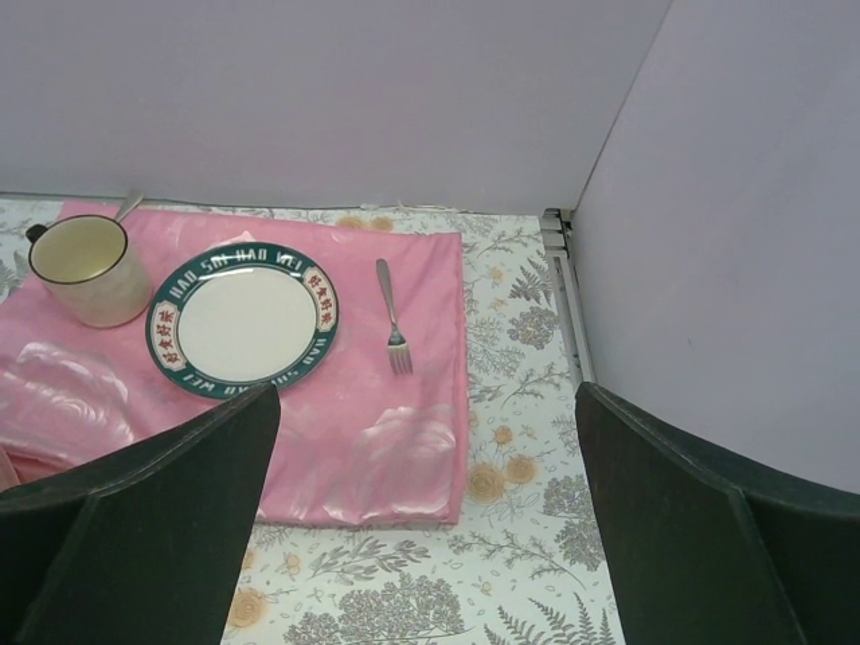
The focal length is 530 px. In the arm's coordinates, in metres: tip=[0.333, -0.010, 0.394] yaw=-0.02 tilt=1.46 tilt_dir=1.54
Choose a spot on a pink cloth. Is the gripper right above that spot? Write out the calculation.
Pink cloth: pixel (371, 446)
Going straight down, the gripper lands at: (388, 585)
Offset right in the picture ≈ -0.023 m
Offset up in the picture ≈ 0.124 m
Picture right, in the arm's axes = (cos(yaw), sin(yaw)) = (cos(-0.02), sin(-0.02)) = (1.000, -0.020)
Picture up, in the arm's axes = (-sin(yaw), cos(yaw)) = (0.020, 1.000)
Move = offset right × picture right + offset up × picture up = -0.023 × (1.000, -0.020) + 0.124 × (0.020, 1.000) = (-0.021, 0.124) m
New position = tip + move = (0.333, -0.010) + (-0.021, 0.124) = (0.312, 0.114) m
Length of the move = √((-0.021)² + 0.124²) = 0.126 m
Lined up (within 0.02 m)? 0.126 ≥ 0.02, so no
